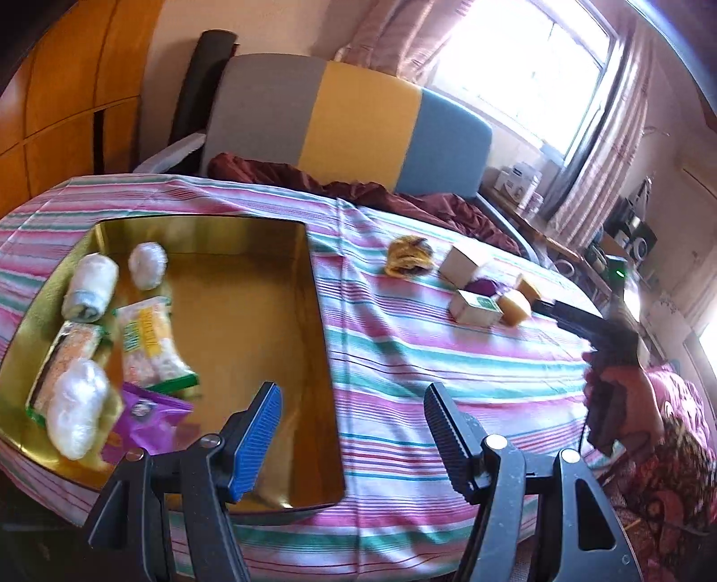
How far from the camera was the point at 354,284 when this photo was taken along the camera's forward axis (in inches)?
12.02

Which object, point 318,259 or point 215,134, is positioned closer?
point 318,259

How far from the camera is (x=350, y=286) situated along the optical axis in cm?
30.4

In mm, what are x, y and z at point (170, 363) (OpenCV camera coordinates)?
(-127, 36, 160)

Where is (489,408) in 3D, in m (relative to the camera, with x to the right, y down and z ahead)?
(0.136, 0.096, 0.239)

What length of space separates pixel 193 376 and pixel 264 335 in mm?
81

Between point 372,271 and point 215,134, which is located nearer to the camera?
point 372,271

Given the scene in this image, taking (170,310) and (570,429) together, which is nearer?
(170,310)

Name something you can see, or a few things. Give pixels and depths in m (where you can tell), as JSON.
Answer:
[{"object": "white wrapped roll", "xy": [89, 285]}, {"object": "gold tray", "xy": [313, 314]}, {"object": "small white ball", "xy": [147, 265], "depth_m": 0.215}, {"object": "bench", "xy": [448, 379]}, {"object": "purple packet", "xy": [144, 417], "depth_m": 0.114}]

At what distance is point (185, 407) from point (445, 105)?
118.6cm

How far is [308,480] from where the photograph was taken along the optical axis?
0.519 ft

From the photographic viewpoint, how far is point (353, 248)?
37.7 centimetres

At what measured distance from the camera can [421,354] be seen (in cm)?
26.5

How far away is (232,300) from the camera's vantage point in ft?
0.827

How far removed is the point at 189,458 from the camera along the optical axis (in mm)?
63

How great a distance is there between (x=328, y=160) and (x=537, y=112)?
4.483 feet

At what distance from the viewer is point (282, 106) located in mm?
734

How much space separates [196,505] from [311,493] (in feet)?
0.421
